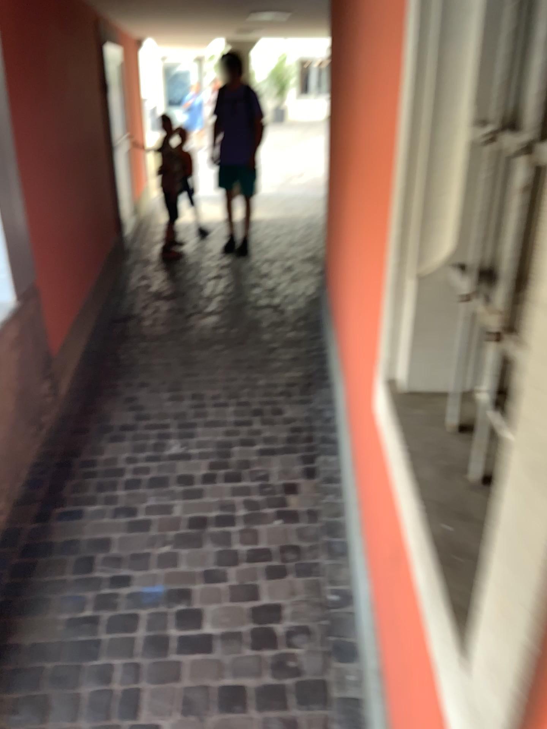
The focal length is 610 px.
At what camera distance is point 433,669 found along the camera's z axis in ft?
2.86

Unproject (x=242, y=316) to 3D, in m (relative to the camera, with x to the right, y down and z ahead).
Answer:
(-0.21, -0.29, 4.34)

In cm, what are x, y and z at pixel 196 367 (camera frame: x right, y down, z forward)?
(-44, 6, 354)

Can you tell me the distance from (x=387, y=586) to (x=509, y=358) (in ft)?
2.43

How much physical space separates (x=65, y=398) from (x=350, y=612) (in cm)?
190

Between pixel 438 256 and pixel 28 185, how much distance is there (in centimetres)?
221

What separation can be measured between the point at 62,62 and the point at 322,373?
2.38 metres

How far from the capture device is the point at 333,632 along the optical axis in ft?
5.94

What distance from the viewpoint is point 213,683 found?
166 centimetres

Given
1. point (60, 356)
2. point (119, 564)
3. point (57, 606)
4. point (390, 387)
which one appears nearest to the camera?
point (390, 387)

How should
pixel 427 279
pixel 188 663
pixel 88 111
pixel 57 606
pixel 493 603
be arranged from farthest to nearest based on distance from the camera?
pixel 88 111
pixel 57 606
pixel 188 663
pixel 427 279
pixel 493 603

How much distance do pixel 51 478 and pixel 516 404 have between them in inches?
90.2

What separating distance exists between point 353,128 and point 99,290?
2630 millimetres

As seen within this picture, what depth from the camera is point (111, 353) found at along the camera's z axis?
371cm

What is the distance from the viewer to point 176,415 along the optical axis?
302cm

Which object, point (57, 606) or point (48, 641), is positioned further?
point (57, 606)

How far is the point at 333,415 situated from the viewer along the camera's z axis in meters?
3.01

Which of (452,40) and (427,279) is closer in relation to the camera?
(452,40)

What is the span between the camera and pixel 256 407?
3.10 meters

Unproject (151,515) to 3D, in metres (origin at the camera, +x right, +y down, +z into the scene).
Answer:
(-0.46, 0.60, 2.32)

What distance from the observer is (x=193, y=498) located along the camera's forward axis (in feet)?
7.93

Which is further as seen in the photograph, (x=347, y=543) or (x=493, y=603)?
(x=347, y=543)

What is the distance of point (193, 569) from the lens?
2051 mm
